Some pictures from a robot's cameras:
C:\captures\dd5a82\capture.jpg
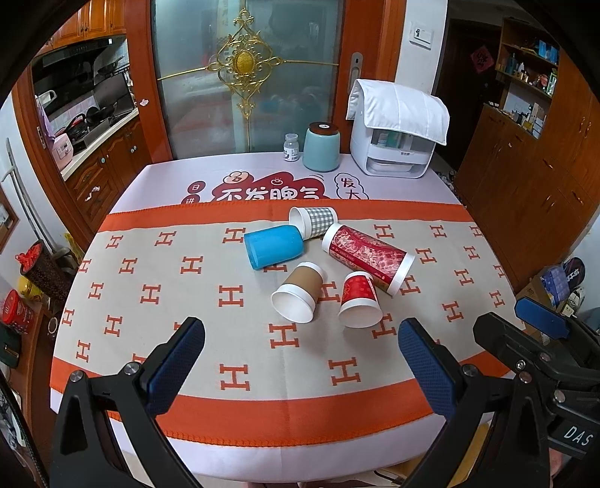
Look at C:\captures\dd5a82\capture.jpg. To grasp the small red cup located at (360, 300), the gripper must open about 0.06 meters.
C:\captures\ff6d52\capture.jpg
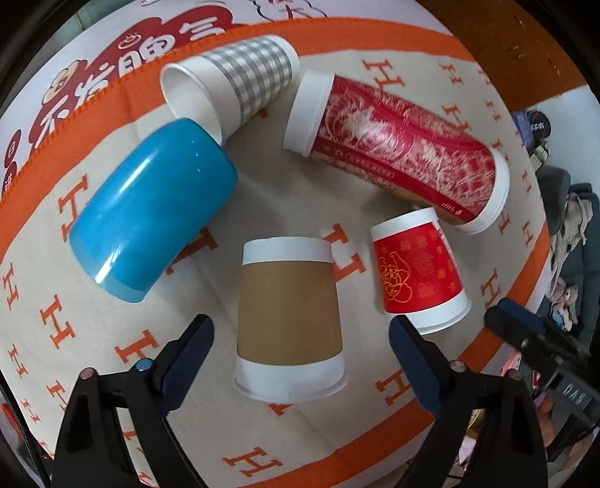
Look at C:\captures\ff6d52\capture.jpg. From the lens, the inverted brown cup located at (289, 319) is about 0.11 meters away.
